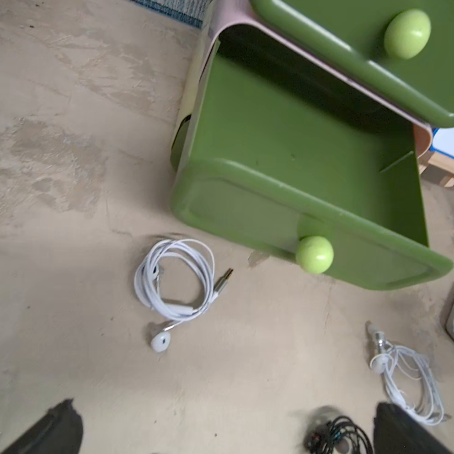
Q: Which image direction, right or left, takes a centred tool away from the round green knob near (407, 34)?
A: left
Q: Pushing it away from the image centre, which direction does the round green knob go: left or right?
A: right
